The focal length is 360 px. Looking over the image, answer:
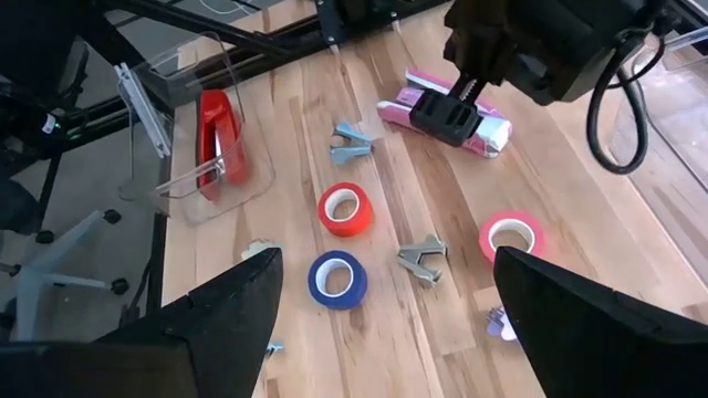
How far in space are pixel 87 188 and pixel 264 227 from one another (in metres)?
1.873

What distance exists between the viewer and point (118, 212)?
1680 mm

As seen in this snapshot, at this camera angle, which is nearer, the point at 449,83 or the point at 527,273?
the point at 527,273

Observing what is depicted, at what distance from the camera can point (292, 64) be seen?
24.38 inches

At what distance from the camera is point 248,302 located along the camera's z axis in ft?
0.262

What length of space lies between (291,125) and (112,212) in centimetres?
154.6

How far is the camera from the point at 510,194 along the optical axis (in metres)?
0.408

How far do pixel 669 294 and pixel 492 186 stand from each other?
190 millimetres

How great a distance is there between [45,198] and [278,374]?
7.192 feet

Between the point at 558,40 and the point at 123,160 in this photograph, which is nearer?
the point at 558,40

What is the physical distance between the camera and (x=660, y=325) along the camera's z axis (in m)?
0.061

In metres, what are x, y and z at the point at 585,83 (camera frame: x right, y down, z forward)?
(0.154, -0.079, 0.242)

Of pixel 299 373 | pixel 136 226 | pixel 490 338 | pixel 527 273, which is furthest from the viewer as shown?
pixel 136 226

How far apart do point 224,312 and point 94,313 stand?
1.793 m

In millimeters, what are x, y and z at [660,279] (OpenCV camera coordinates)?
(282, 75, 332)

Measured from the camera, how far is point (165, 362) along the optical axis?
0.052m

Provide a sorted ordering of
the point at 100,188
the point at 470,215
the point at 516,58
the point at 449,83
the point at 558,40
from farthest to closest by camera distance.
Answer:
the point at 100,188
the point at 449,83
the point at 470,215
the point at 516,58
the point at 558,40

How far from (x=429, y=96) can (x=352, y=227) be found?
0.171 m

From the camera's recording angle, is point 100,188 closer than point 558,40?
No

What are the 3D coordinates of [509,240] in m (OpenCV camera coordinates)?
(0.159, 0.044, 0.381)

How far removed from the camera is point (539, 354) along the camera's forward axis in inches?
3.36

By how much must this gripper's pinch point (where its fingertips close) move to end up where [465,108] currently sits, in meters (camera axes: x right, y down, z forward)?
(0.083, -0.100, 0.210)

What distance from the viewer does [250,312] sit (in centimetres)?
8.1

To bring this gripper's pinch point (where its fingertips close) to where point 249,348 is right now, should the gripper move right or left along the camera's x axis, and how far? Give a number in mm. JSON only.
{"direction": "left", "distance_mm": 36}

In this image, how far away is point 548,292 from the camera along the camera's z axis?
0.081 metres

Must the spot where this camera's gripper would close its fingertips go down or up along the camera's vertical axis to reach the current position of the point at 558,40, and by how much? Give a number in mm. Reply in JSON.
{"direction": "up", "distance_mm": 114}

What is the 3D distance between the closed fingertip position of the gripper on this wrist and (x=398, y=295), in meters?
0.293
